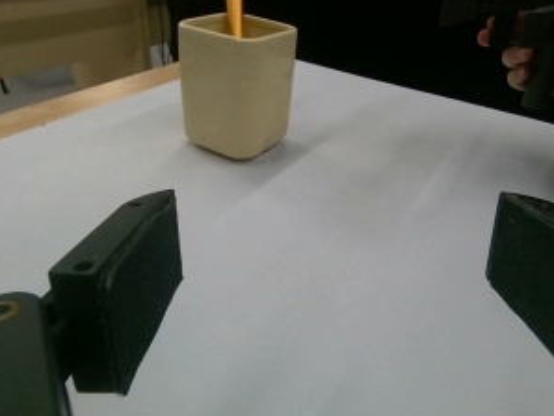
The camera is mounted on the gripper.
<question>From this photo, how wide is the cup at [235, 69]? Answer in mm. Tell me briefly.</question>
<answer>Best guess: 97 mm.</answer>
<question>depth from camera for the cup at [235, 69]
Answer in mm. Tell me briefly.</question>
<answer>Looks like 323 mm.</answer>
